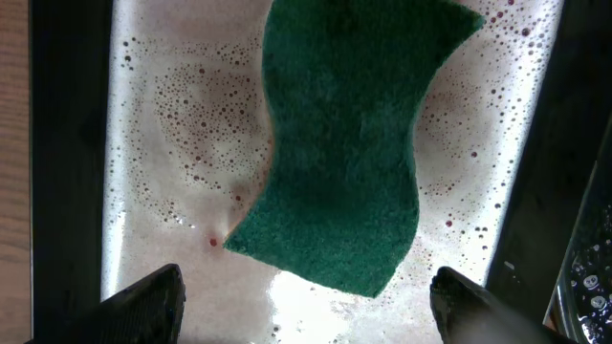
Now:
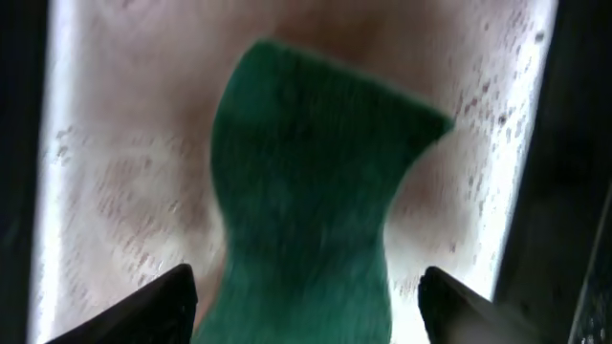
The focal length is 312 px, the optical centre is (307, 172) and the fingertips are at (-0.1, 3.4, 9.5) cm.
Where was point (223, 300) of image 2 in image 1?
[270, 187]
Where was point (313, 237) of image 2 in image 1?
[354, 124]
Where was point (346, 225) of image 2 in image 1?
[383, 116]
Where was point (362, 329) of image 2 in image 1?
[394, 213]
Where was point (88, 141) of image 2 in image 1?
[149, 50]
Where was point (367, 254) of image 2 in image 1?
[400, 146]
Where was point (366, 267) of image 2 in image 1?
[399, 158]
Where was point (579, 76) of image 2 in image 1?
out of view
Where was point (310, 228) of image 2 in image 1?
[352, 115]
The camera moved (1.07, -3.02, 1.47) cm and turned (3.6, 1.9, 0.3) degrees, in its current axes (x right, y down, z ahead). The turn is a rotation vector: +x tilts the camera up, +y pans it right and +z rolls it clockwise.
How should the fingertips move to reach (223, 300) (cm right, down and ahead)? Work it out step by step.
Same point in image 1: (270, 187)
Lens distortion: small
With the camera's turn undone = (270, 187) rotated by (-3.6, -1.9, -0.3) degrees = (259, 207)
Parallax in y = 207 - 300 = -93 px
Pixels from centre = 207 - 172 = 35 px
Depth = (focal length * move down - pixels from centre * move ahead) / parallax = (312 * (-3.02) - 35 * 1.47) / (-93) = (-942.24 - 51.45) / (-93) = -993.69 / (-93) = 10.7 cm
Right of the camera = (x - centre x) * depth / focal length = (223 - 307) * 10.7 / 312 = -2.9 cm
Down from the camera = (y - centre y) * depth / focal length = (300 - 172) * 10.7 / 312 = 4.4 cm
From the fingertips = (right, down, depth) - fingertips = (-2.9, 4.4, 10.7) - (-0.1, 3.4, 9.5) = (-2.8, 1.0, 1.2) cm
Is that point where the fingertips would close? maybe
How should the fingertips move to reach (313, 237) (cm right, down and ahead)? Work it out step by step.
Same point in image 1: (354, 124)
Lens distortion: small
With the camera's turn undone = (354, 124) rotated by (-3.6, -1.9, -0.3) degrees = (343, 144)
Parallax in y = 144 - 237 = -93 px
Pixels from centre = 144 - 172 = -28 px
Depth = (focal length * move down - pixels from centre * move ahead) / parallax = (312 * (-3.02) - (-28) * 1.47) / (-93) = (-942.24 - (-41.16)) / (-93) = -901.08 / (-93) = 9.7 cm
Right of the camera = (x - centre x) * depth / focal length = (313 - 307) * 9.7 / 312 = 0.2 cm
Down from the camera = (y - centre y) * depth / focal length = (237 - 172) * 9.7 / 312 = 2.0 cm
From the fingertips = (right, down, depth) - fingertips = (0.2, 2.0, 9.7) - (-0.1, 3.4, 9.5) = (0.3, -1.4, 0.2) cm
Is that point where the fingertips would close? maybe
